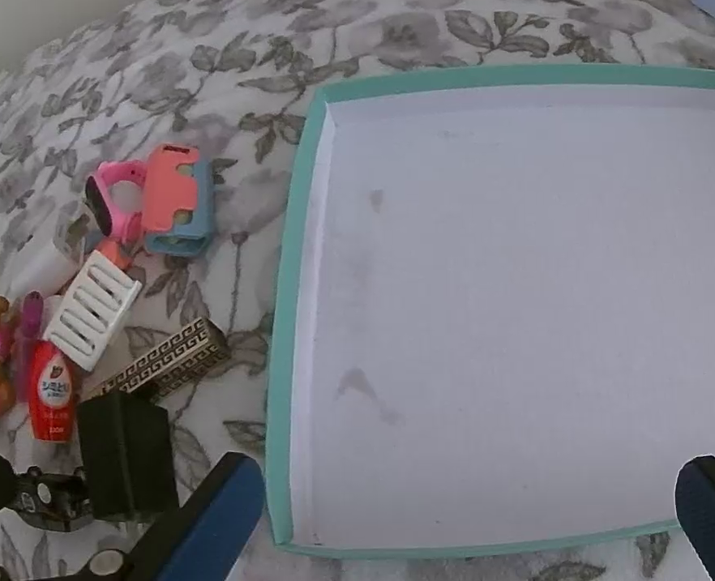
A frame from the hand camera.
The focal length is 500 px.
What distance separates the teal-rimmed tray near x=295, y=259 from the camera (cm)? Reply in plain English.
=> Looks like 21.9 cm.
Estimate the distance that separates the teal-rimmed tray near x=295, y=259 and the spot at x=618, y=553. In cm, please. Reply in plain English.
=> Just about 18.0 cm.
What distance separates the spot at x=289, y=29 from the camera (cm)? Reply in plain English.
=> 36.1 cm.
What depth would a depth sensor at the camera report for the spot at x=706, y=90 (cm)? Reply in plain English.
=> Roughly 22.4 cm from the viewpoint.
